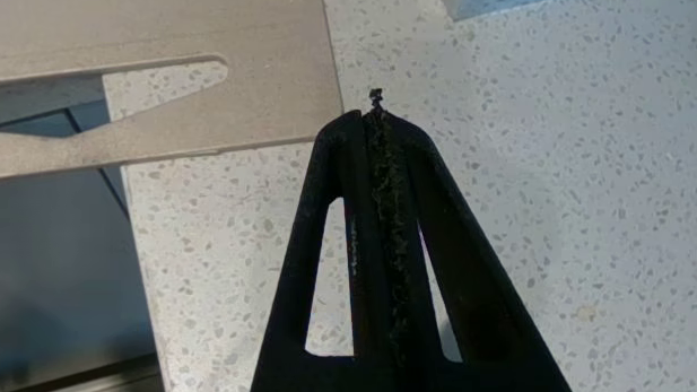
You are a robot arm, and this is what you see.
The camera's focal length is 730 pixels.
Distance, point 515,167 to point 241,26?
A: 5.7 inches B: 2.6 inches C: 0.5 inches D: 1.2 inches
A: 5.7 inches
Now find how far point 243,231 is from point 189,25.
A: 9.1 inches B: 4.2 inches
B: 4.2 inches
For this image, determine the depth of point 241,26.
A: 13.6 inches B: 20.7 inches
A: 13.6 inches
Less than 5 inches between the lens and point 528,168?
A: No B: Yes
A: No
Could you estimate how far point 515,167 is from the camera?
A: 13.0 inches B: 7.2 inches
A: 13.0 inches
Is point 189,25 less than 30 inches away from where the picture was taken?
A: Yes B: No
A: Yes
